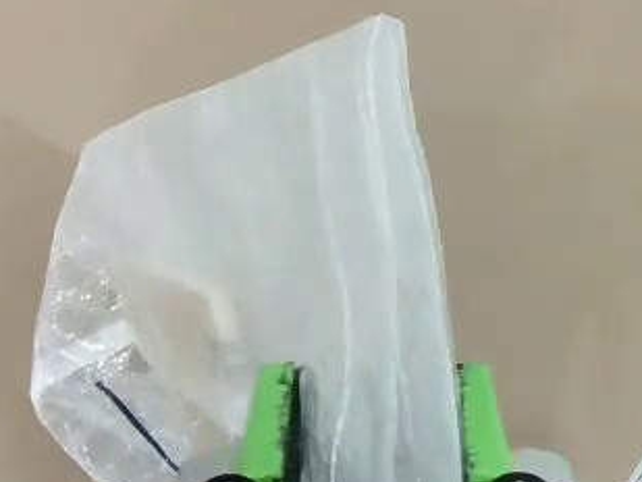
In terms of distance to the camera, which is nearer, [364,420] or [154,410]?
[364,420]

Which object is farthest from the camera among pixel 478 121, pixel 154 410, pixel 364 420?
pixel 478 121

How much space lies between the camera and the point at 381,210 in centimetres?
12.5

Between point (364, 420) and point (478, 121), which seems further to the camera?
point (478, 121)

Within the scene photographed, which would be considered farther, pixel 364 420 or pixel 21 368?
pixel 21 368

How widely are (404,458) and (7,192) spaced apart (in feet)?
0.780

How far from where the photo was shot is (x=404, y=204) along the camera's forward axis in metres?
0.124

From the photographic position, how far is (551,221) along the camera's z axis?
43.4 cm

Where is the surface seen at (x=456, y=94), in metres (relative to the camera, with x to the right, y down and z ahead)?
(0.072, -0.079, 0.396)

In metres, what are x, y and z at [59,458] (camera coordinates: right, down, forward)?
(-0.117, 0.097, 0.314)

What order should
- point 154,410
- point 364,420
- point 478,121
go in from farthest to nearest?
point 478,121 > point 154,410 > point 364,420

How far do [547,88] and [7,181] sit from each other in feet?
0.993

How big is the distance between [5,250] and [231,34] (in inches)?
5.54

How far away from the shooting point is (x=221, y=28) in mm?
335

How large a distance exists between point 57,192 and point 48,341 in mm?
64

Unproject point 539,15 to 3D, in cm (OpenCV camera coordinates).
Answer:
(12.9, -13.4, 42.1)

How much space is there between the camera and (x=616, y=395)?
0.475 metres

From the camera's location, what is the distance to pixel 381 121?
125 millimetres

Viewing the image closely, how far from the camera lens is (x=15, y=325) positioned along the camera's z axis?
1.002 feet

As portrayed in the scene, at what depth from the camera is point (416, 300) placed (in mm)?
125

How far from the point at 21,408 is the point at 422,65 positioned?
25.9 cm

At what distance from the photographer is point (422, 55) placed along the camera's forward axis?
1.263 feet

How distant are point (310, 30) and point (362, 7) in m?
0.033
